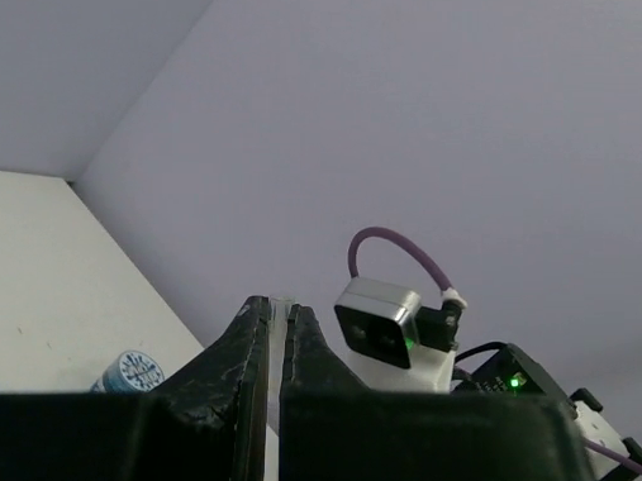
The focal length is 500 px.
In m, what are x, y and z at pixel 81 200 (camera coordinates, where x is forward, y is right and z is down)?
(0.926, -0.455, -0.075)

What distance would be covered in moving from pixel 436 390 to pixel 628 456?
13.89 inches

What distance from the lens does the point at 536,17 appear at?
69.9cm

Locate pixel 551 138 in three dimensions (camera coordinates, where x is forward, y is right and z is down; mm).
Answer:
(697, 315, -139)

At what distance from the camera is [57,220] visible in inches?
30.77

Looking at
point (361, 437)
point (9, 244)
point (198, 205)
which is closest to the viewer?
point (361, 437)

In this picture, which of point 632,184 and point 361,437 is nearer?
point 361,437

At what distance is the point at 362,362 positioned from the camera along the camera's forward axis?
0.27m

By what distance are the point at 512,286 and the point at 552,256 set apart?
68 millimetres

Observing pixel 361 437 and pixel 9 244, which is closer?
pixel 361 437

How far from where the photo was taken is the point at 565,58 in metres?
0.69

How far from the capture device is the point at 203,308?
859 mm

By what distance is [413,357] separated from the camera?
0.26 metres

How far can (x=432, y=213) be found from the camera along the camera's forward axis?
74.8 cm

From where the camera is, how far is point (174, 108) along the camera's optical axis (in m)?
0.86

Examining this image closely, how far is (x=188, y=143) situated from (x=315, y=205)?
0.26 m

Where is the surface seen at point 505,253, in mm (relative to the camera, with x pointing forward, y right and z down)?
(719, 263, 20)

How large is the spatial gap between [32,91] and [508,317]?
2.490 ft

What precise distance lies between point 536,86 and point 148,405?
765 millimetres

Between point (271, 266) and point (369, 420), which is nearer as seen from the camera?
point (369, 420)

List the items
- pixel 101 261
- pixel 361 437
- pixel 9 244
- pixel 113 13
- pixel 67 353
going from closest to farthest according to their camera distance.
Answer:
pixel 361 437, pixel 67 353, pixel 9 244, pixel 113 13, pixel 101 261

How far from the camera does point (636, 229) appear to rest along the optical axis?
0.67m

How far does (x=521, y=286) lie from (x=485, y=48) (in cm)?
34.1
